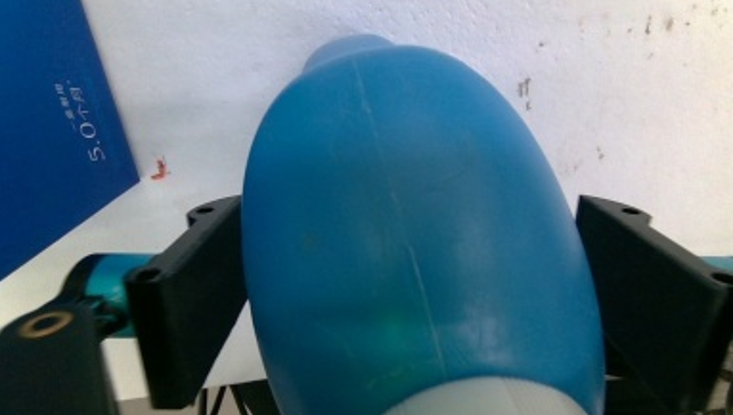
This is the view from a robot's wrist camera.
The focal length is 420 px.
farther from camera: pixel x=316, y=20 than pixel x=171, y=207?
Answer:
No
How far is pixel x=724, y=142 from me, looking through this camera? Measure in centimeters.
Answer:
22.4
depth of pixel x=85, y=268
Measure in centimeters.
Answer:
8.4
What's the z-distance of pixel x=603, y=27 from the camera? Measure in centimeters.
Answer:
19.8
Checking: how far is pixel x=538, y=4 from my camera right now? Measure in centimeters.
Answer:
19.3
what depth is pixel x=119, y=262 at
Measure in centimeters.
Answer:
8.6
